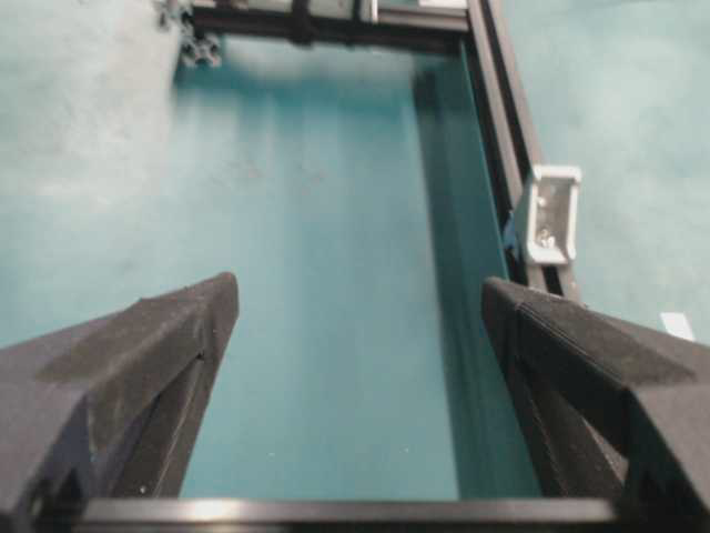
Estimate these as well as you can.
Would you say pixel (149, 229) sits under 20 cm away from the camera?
No.

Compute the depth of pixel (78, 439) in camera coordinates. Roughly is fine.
9 cm.

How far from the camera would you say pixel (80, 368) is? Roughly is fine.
10 cm.

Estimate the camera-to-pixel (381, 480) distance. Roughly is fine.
25 cm.

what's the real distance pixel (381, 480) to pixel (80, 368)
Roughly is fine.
18 cm.

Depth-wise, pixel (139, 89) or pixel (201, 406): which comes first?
Pixel (201, 406).

